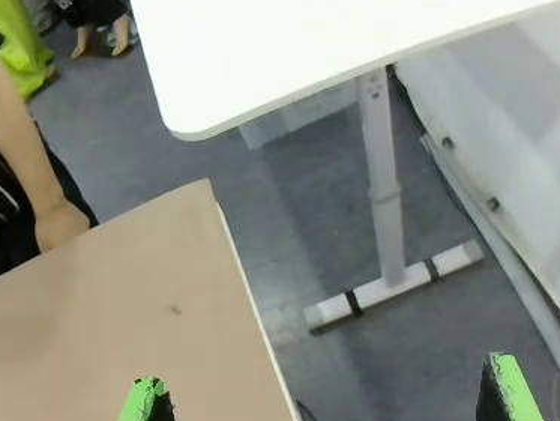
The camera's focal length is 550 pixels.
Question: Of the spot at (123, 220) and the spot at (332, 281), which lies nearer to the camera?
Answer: the spot at (123, 220)

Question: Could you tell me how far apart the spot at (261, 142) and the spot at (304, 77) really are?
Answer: 128 centimeters

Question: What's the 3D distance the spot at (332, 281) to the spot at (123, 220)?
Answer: 99 centimeters

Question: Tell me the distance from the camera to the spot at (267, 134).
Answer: 194 centimeters

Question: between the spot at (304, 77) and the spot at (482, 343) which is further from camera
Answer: the spot at (482, 343)

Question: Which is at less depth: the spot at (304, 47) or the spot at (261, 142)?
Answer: the spot at (304, 47)

